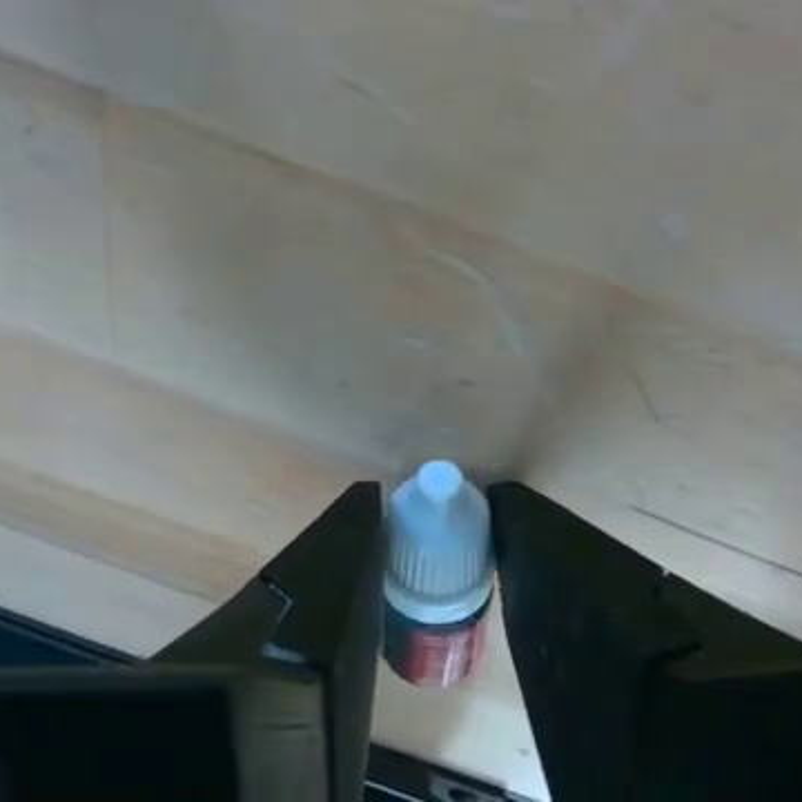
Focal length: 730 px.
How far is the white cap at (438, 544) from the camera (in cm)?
10.0
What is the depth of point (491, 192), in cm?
7.0
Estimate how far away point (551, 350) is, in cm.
8.3
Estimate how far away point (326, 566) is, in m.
0.08
